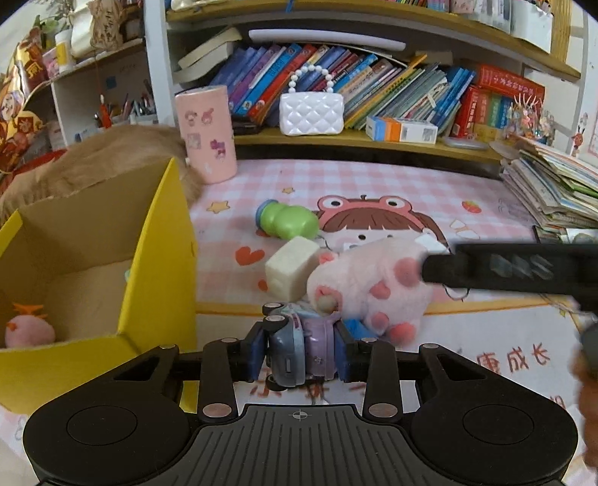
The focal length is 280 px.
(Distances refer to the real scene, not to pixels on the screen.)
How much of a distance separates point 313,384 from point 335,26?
63.6cm

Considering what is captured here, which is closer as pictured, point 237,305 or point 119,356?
point 119,356

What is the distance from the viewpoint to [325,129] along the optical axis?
0.522 metres

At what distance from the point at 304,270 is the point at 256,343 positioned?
149 mm

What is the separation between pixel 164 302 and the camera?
16.7cm

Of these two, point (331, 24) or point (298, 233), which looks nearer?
point (298, 233)

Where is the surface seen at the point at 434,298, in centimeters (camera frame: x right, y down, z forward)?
(13.9, 5.6, 26.2)

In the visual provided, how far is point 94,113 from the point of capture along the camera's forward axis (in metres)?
0.659

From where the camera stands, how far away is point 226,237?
0.347 metres

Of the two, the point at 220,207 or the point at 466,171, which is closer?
the point at 220,207

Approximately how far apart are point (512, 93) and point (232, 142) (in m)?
0.660

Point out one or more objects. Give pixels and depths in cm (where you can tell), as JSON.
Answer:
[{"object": "green toy", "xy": [288, 223], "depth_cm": 30.6}, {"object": "pink cup", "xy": [209, 134], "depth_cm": 41.3}, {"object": "cream block", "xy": [290, 265], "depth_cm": 24.8}, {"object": "open yellow box", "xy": [160, 263], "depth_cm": 17.4}, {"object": "pink toy", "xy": [28, 333]}, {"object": "pink plush", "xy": [375, 285], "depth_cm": 20.5}]

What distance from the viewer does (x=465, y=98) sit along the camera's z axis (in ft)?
1.620

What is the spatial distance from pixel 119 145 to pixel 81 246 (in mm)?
205

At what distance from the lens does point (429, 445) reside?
0.141 feet

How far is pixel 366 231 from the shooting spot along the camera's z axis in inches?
13.89

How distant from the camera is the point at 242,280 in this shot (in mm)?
288

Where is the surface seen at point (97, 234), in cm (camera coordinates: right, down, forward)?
(-24.1, -1.4, 27.7)
